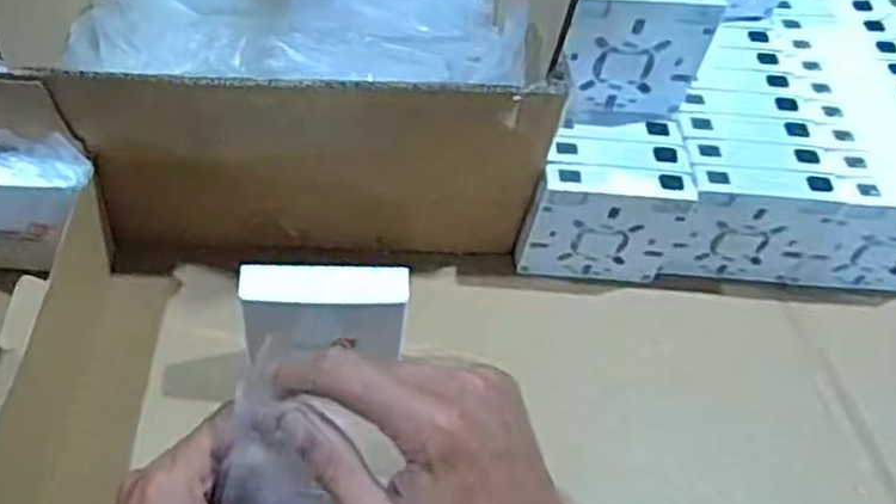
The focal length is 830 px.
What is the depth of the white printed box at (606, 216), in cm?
50.3
